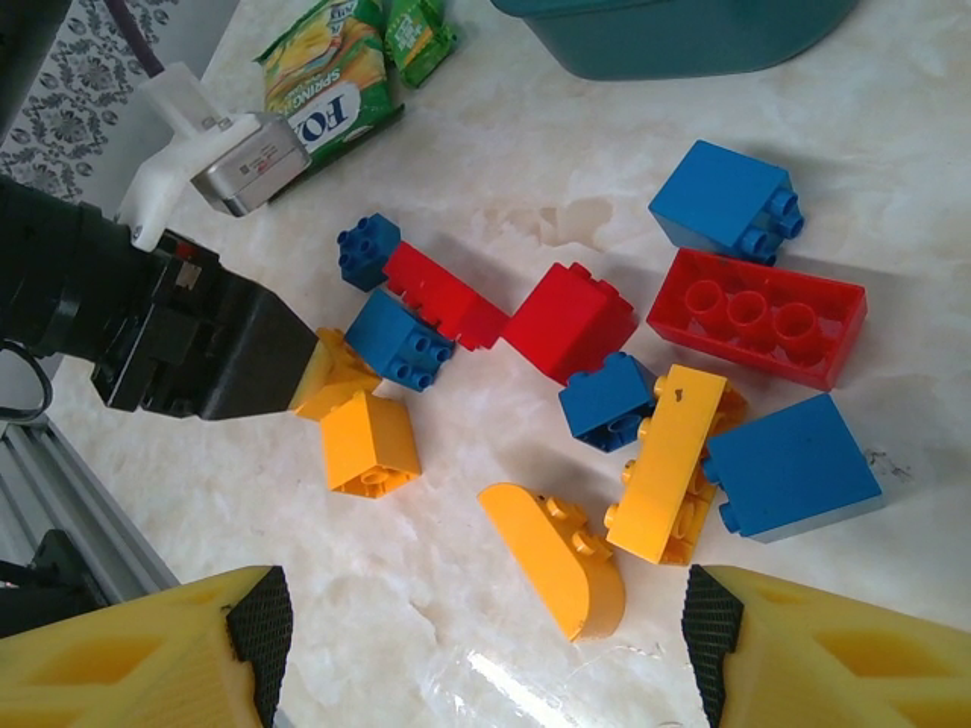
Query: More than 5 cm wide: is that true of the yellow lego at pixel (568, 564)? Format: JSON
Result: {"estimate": false}
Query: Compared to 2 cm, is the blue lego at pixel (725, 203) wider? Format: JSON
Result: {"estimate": true}
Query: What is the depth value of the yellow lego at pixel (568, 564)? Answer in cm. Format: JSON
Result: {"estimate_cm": 20.2}
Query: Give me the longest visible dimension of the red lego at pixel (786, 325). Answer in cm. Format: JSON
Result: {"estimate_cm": 6.5}
